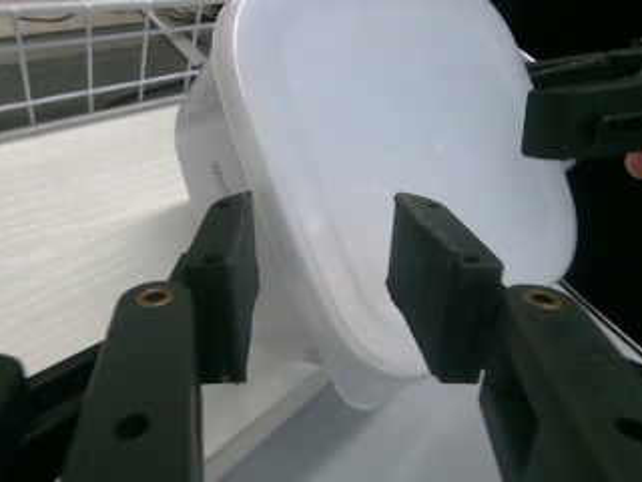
Please determine how far apart the pale board seen at (21, 231) and pixel (43, 450) are. Tell me briefly. My estimate is 0.122 metres.
Let me know whether the pale board seen at (21, 231) is farther from the camera than 0.074 metres. yes
How do pixel (83, 316) and pixel (616, 362) compare, which is closer to the camera? Tell me briefly. Closer: pixel (616, 362)
Depth estimate for pixel (394, 412), please. Tell me briefly. Pixel (394, 412) sits about 0.382 metres away.
